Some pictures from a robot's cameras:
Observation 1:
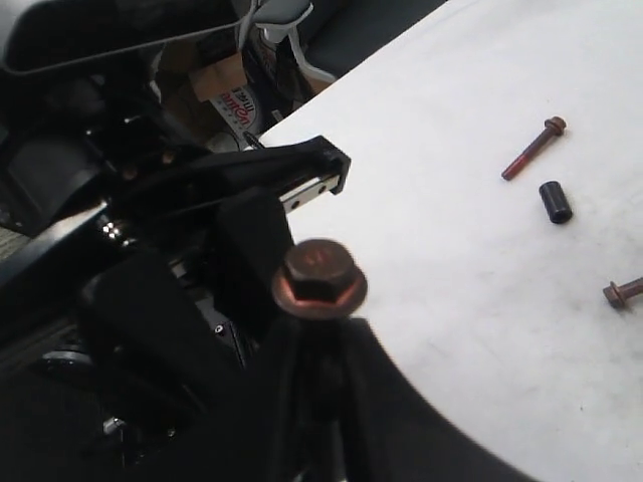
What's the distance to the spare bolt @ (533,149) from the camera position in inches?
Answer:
Approximately 18 in.
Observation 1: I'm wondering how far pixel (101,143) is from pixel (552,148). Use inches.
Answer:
Approximately 16 in.
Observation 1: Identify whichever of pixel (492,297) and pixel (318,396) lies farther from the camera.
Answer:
Pixel (492,297).
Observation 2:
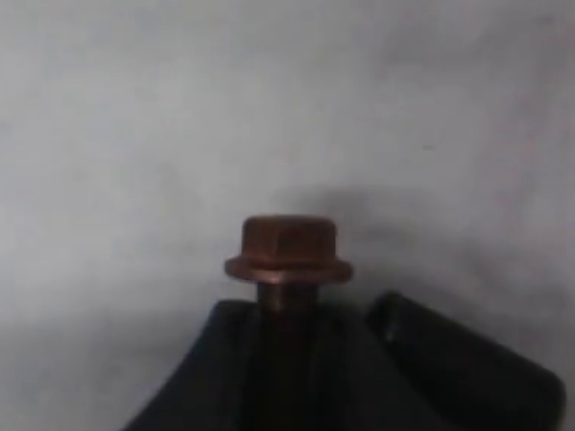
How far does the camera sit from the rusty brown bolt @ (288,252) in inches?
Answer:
Approximately 4 in.
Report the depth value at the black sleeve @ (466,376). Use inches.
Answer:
Approximately 5 in.
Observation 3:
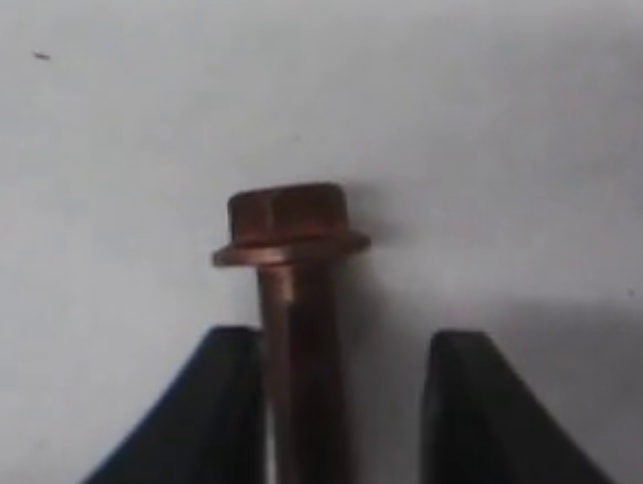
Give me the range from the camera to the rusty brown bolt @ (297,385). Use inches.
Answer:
Approximately 6 in.
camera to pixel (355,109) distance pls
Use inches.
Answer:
Approximately 6 in.
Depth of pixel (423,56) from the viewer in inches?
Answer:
Approximately 6 in.
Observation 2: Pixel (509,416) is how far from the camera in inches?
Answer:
Approximately 5 in.
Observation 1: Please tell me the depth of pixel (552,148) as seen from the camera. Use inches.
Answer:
Approximately 18 in.
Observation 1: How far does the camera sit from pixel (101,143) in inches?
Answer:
Approximately 6 in.
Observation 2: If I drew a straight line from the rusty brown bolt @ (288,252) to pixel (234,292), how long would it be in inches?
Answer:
Approximately 1 in.
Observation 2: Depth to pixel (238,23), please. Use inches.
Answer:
Approximately 5 in.
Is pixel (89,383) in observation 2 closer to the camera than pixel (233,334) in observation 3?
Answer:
Nope.
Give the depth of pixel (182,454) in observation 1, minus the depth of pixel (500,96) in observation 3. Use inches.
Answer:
-3 in.
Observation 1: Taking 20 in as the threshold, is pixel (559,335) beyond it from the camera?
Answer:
Nope.
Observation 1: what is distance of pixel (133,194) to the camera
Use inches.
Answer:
Approximately 6 in.
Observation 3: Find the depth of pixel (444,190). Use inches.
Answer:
Approximately 6 in.
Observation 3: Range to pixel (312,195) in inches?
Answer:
Approximately 6 in.
